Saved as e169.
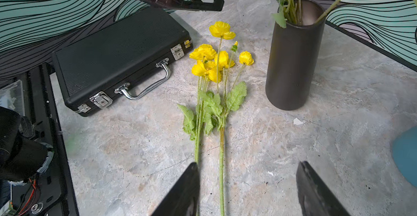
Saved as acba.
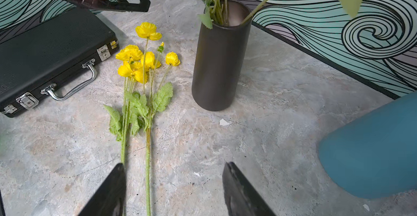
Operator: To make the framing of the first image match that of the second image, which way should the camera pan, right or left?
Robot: right
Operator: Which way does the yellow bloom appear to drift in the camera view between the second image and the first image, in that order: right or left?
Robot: right
